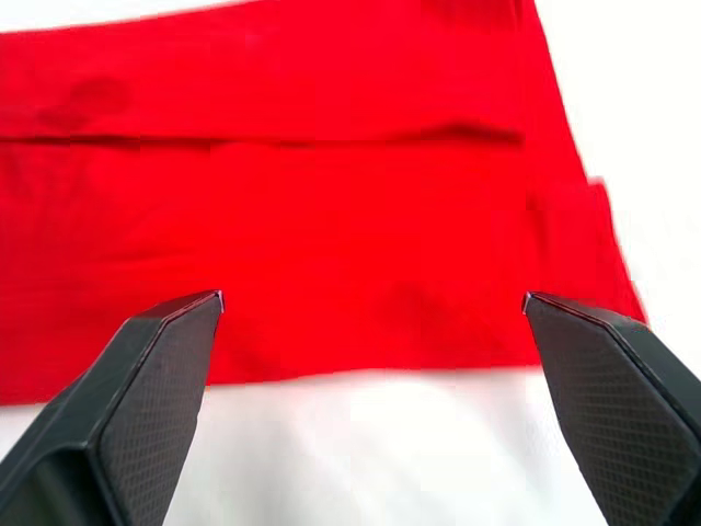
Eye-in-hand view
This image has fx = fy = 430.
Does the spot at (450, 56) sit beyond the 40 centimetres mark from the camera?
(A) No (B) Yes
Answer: (A) No
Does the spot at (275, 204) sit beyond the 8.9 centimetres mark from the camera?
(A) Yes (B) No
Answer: (A) Yes
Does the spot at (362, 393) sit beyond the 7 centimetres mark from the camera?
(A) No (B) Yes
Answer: (B) Yes
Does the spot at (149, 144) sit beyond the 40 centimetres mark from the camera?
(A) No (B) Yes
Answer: (A) No
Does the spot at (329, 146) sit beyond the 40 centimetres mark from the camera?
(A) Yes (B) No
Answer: (B) No
